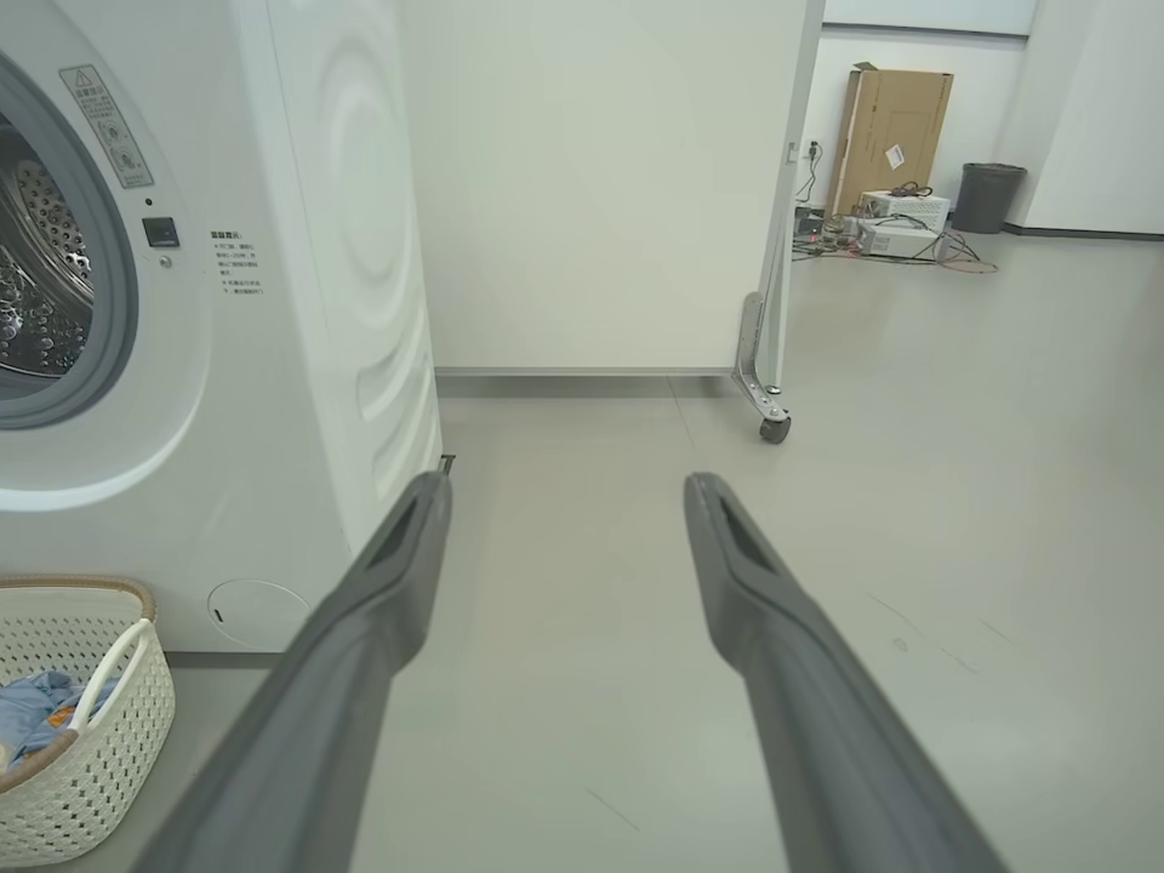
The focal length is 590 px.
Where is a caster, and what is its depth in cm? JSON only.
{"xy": [772, 428], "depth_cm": 108.2}
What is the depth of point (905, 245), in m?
2.31
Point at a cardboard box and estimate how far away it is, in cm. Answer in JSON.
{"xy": [897, 98], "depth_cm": 260.2}
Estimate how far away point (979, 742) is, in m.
0.58
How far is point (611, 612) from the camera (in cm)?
74.1
